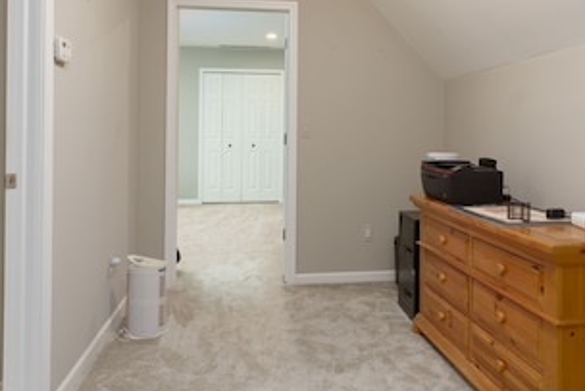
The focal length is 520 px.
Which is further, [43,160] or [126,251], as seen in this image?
[126,251]

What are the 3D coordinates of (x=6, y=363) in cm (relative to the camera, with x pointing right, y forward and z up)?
(-103, 211, -59)

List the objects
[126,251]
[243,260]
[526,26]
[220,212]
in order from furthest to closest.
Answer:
[220,212], [243,260], [126,251], [526,26]

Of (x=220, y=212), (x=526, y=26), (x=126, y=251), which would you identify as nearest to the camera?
(x=526, y=26)

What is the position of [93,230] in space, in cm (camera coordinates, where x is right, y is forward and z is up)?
(-96, 269, -15)

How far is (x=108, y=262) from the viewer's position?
9.86 ft

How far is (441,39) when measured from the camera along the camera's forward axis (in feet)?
11.0

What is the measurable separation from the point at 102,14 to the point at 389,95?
209cm

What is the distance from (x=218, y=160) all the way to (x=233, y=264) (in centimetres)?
357

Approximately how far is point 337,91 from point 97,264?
6.60 feet

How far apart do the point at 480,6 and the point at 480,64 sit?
625 mm

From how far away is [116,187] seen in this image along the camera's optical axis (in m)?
3.18

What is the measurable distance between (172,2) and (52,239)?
7.07 feet

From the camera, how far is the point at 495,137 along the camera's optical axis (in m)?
3.08

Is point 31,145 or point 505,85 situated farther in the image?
point 505,85

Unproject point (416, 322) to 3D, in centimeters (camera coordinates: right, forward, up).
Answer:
(72, 302, -70)

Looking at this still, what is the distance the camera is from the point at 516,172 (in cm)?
285

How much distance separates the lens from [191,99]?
7832 millimetres

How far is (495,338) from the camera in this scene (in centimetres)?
216

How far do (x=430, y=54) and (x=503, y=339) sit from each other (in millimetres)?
2292

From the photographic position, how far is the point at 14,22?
1.92 m

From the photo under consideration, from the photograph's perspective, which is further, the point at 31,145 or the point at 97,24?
the point at 97,24

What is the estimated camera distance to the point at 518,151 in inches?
111
